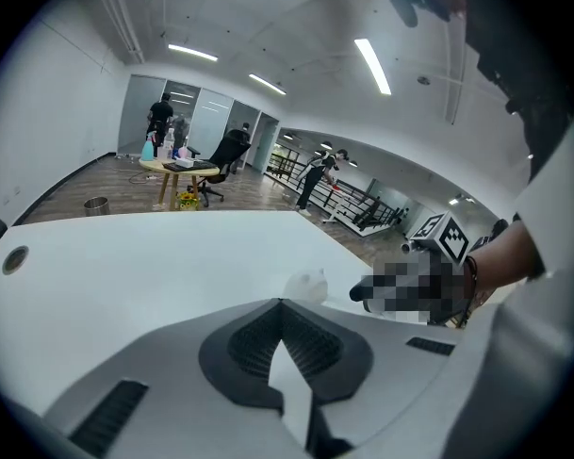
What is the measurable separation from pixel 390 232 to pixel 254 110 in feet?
23.433

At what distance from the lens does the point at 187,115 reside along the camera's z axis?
3.018 meters

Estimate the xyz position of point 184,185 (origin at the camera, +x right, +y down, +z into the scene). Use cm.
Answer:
(-183.3, -80.0, 214.0)

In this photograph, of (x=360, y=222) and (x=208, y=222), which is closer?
(x=208, y=222)

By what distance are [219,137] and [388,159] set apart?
19.794 ft

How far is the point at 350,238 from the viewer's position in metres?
2.915

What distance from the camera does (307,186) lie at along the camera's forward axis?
286.9 cm

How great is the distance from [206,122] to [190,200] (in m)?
4.347

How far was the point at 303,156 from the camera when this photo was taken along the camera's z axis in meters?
4.926

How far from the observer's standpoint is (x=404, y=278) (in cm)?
14.9

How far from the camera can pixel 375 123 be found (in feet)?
8.875

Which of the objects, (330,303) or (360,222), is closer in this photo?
(330,303)

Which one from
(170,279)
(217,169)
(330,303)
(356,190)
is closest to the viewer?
(170,279)

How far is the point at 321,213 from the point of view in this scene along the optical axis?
3.756m

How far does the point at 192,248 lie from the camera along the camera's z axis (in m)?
0.225

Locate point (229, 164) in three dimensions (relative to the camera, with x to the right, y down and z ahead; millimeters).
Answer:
(-782, -895, 1761)

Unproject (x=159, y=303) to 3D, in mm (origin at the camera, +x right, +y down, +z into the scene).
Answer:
(-157, 92, 128)

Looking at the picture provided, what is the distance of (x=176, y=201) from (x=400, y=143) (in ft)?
13.630

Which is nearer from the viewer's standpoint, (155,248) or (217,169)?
(155,248)

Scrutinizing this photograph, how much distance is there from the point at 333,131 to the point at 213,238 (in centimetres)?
454.5

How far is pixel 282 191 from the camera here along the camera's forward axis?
416.4cm

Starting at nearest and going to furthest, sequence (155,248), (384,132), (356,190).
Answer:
(155,248) → (384,132) → (356,190)

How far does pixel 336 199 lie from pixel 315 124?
2.460 meters
